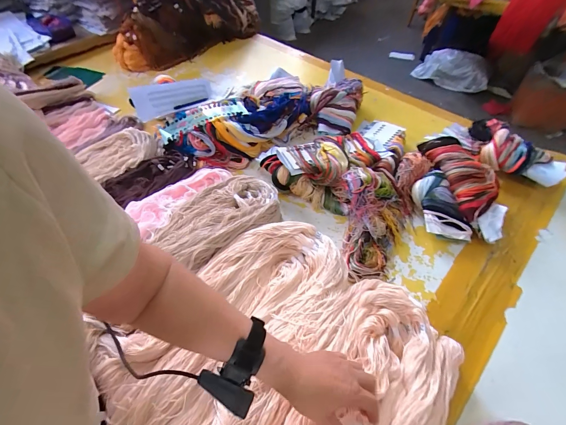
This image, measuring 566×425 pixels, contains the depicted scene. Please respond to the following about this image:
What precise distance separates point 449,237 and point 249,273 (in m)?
0.458

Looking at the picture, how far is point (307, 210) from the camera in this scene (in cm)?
72.5

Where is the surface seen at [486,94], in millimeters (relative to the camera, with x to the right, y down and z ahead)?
(1591, -925, 2252)

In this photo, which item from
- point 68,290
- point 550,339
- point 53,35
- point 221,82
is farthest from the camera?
point 53,35

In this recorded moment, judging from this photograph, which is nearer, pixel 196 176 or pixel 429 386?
pixel 429 386

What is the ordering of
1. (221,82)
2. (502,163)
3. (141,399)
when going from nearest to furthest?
(141,399) → (502,163) → (221,82)

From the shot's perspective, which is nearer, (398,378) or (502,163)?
(398,378)

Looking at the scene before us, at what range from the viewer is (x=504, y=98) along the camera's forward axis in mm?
2203

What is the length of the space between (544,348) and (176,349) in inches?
26.46

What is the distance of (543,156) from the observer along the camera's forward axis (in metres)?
0.760

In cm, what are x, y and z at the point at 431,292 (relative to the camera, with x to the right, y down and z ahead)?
(30.6, 16.5, 59.4)

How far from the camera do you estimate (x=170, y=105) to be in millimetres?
900

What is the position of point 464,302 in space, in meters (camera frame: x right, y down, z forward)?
(0.365, 0.182, 0.577)

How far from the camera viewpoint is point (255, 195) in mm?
681

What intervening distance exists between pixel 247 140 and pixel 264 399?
0.610m

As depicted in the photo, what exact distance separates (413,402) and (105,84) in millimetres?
1412

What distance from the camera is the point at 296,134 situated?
87.5 cm

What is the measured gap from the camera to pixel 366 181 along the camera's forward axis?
660 millimetres

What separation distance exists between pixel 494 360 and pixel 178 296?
0.570 m

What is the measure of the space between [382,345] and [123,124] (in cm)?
94.6

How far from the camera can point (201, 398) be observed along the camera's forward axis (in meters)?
0.439

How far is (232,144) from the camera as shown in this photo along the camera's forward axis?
2.643ft

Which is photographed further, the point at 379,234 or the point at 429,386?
the point at 379,234
